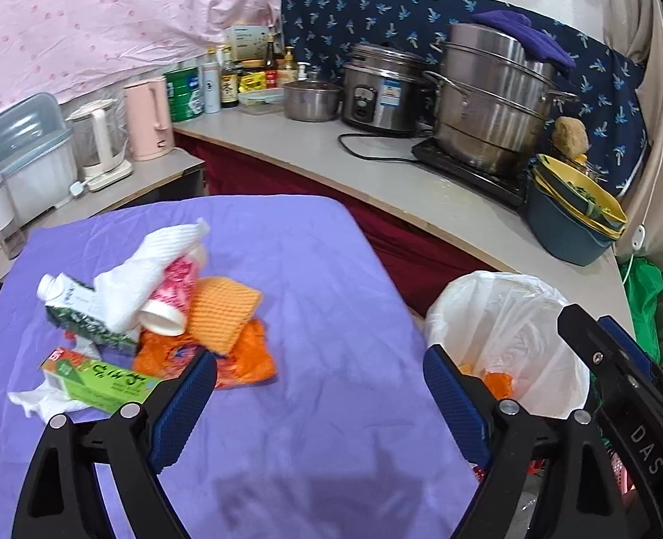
Of the white paper towel at <148, 273> and the crumpled orange wrapper at <246, 360>, which is a longer way from the camera?
Options: the crumpled orange wrapper | the white paper towel
the crumpled orange wrapper
From the camera, how far is the purple tablecloth at <317, 292>?
Options: 35.8 cm | 13.4 cm | 21.9 cm
35.8 cm
Depth reading at the green-patterned carton at <77, 313>?
Options: 13.5 cm | 9.0 cm | 20.2 cm | 30.3 cm
20.2 cm
Who's farther from the camera here, the green box at <101, 379> or point <465, 225>?
Options: the green box at <101, 379> | point <465, 225>
point <465, 225>
When you look at this picture and think about how far things are from the camera, which would you say is nearer, the orange knitted cloth at <223, 311> or point <416, 260>?
Options: the orange knitted cloth at <223, 311> | point <416, 260>
the orange knitted cloth at <223, 311>
